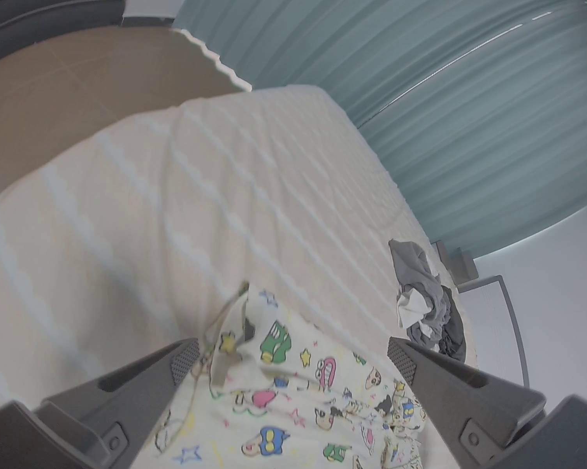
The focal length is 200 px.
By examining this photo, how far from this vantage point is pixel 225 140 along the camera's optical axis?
0.312 meters

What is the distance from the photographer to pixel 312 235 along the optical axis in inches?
14.27

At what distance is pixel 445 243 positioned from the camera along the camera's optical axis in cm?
169.6

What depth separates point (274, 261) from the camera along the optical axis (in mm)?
279

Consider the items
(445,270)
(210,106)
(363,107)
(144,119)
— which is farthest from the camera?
(445,270)

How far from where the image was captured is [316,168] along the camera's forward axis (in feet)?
1.594

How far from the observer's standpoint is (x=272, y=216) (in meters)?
0.313

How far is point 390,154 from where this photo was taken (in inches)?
51.75

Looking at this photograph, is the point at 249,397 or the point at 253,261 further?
the point at 253,261

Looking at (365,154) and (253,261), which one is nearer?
(253,261)

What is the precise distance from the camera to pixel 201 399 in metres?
0.132

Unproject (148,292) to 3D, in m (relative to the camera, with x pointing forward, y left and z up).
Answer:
(0.156, 0.133, -0.052)

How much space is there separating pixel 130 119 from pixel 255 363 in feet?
1.094

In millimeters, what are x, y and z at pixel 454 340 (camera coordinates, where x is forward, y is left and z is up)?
(635, -674, -437)

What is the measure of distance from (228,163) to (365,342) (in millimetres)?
399

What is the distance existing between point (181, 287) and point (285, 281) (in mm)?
141

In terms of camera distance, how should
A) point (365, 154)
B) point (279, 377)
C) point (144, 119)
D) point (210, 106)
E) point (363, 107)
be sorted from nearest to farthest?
point (279, 377) < point (144, 119) < point (210, 106) < point (365, 154) < point (363, 107)

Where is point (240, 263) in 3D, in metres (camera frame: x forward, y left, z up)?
(0.242, 0.065, -0.035)

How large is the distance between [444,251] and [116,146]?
2301 millimetres

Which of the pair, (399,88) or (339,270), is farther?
(399,88)

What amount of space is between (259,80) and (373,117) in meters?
0.845

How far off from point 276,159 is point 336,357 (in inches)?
14.34

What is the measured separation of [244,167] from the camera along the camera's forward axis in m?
0.317
